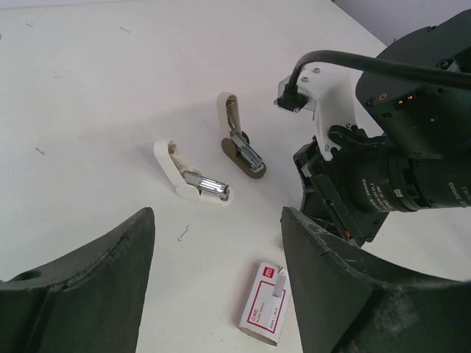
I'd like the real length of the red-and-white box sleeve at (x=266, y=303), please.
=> 0.067 m
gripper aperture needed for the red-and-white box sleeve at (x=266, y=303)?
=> 0.033 m
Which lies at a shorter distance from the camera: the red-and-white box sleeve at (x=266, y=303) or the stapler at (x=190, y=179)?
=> the red-and-white box sleeve
